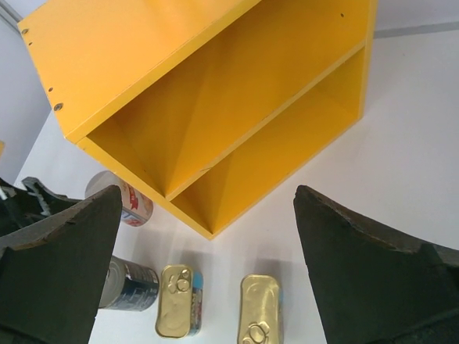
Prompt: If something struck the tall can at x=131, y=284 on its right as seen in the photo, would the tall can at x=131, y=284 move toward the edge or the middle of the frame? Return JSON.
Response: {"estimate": "the edge"}

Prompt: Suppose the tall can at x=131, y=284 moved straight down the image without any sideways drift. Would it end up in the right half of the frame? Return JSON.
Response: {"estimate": "no"}

